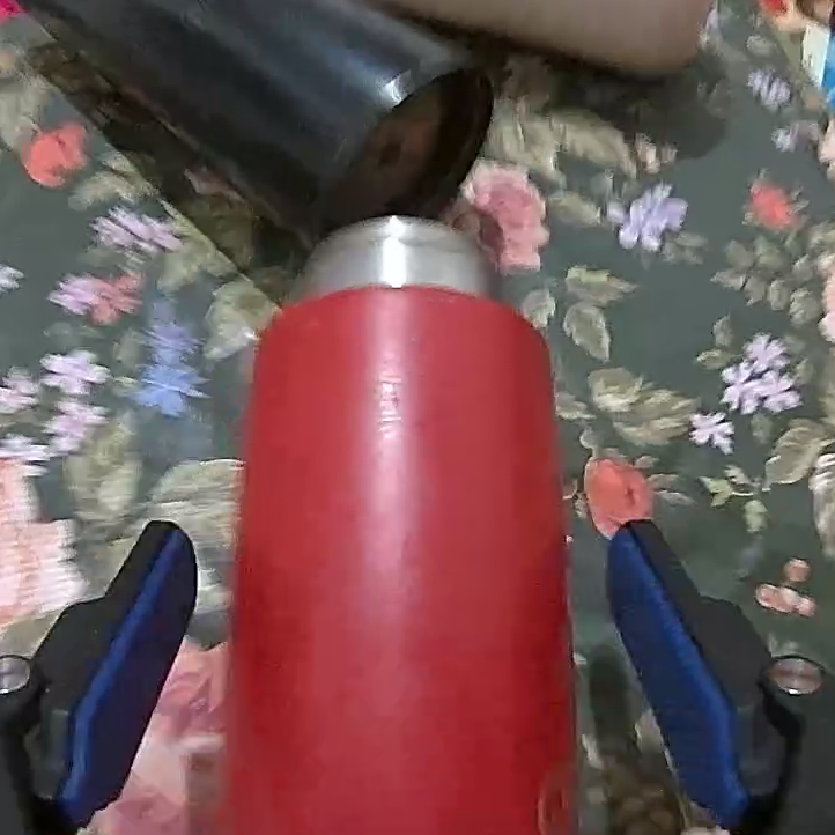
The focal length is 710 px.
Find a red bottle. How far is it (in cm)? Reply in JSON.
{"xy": [398, 782], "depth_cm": 8.0}
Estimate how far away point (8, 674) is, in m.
0.07
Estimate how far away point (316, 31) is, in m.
0.16
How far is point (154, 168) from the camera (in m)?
0.21
